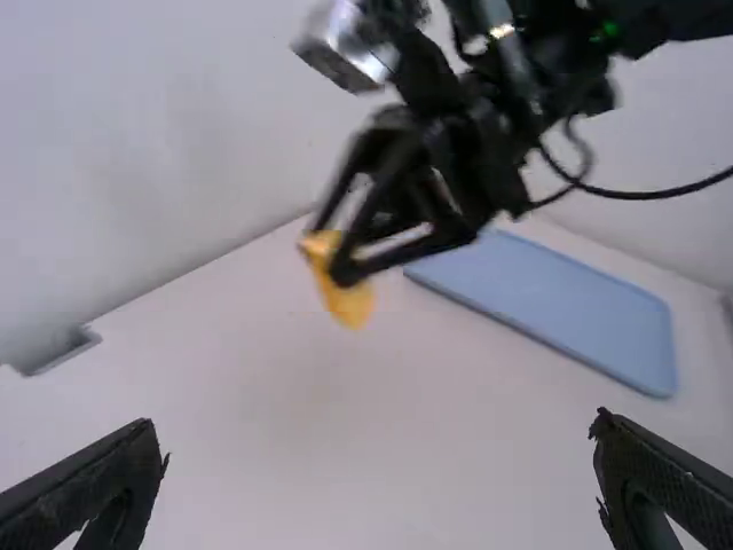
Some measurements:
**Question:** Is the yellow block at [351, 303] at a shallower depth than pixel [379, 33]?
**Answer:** no

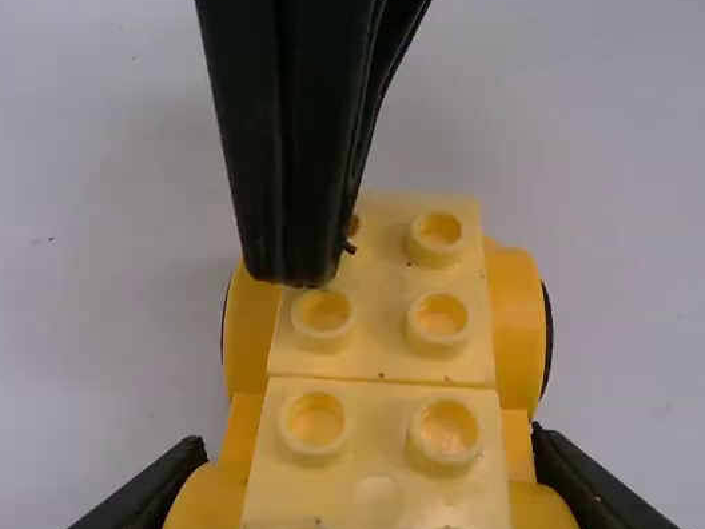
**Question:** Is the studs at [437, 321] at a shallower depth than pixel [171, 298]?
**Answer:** yes

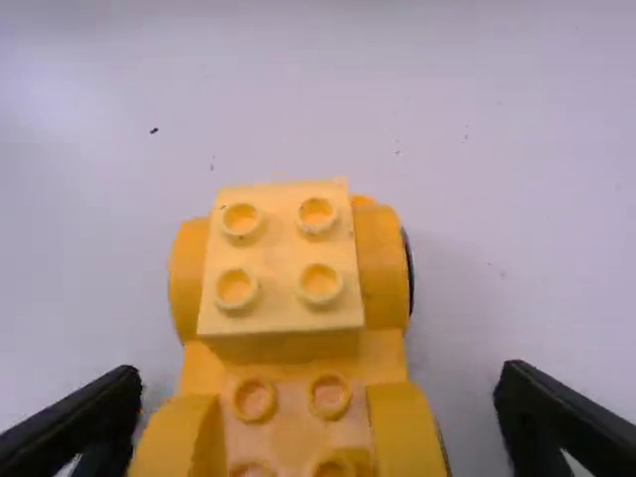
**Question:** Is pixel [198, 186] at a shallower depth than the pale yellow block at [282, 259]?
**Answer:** no

